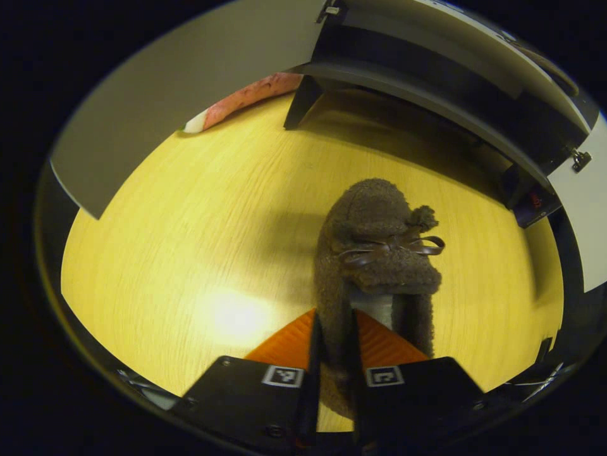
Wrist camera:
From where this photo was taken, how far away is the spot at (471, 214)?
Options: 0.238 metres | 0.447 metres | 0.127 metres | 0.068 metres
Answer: 0.238 metres
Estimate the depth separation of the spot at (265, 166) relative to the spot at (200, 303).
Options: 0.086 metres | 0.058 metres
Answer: 0.086 metres
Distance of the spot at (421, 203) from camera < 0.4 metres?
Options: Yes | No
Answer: Yes
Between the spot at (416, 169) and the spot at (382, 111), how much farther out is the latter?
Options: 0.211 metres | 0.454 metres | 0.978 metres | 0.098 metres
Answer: 0.098 metres
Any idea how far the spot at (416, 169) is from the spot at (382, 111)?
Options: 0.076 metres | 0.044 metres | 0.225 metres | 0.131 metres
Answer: 0.225 metres
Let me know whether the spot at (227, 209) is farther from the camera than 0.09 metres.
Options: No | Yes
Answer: Yes
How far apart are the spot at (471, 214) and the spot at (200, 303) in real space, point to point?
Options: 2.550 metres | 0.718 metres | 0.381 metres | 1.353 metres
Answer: 0.381 metres
